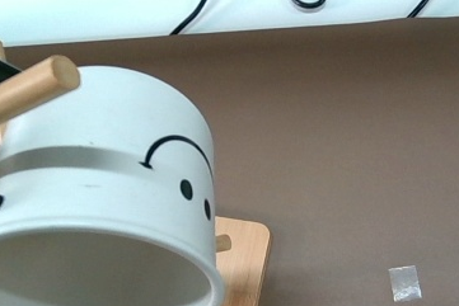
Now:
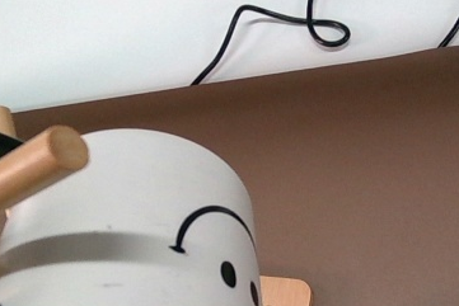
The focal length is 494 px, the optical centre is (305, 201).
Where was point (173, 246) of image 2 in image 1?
[142, 163]
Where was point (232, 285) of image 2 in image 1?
[188, 198]
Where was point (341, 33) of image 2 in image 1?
out of view
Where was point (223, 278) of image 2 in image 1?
[181, 192]
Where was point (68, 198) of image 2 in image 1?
[57, 118]
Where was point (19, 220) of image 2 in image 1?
[16, 134]
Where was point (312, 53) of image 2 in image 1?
[288, 13]
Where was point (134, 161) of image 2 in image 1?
[113, 93]
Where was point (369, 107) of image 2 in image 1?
[338, 69]
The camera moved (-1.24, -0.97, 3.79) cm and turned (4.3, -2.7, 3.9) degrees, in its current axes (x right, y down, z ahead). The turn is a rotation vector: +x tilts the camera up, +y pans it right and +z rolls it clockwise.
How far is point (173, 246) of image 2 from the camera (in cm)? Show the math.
In image 1: (142, 163)
Lens distortion: small
Without the rotation = (142, 163) rotated by (-4.3, 2.7, -3.9) degrees = (167, 211)
Disparity in y = 211 - 246 = -35 px
Pixels from centre = 211 - 201 = 10 px
Depth = (focal length * move down - pixels from centre * move ahead) / disparity = (494 * (-0.97) - 10 * 3.79) / (-35) = (-479.18 - 37.9) / (-35) = -517.08 / (-35) = 14.8 cm
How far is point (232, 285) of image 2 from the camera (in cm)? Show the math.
In image 1: (188, 198)
Lens distortion: small
Without the rotation = (188, 198) rotated by (-4.3, 2.7, -3.9) degrees = (213, 242)
Disparity in y = 242 - 285 = -43 px
Pixels from centre = 242 - 201 = 41 px
Depth = (focal length * move down - pixels from centre * move ahead) / disparity = (494 * (-0.97) - 41 * 3.79) / (-43) = (-479.18 - 155.39) / (-43) = -634.57 / (-43) = 14.8 cm
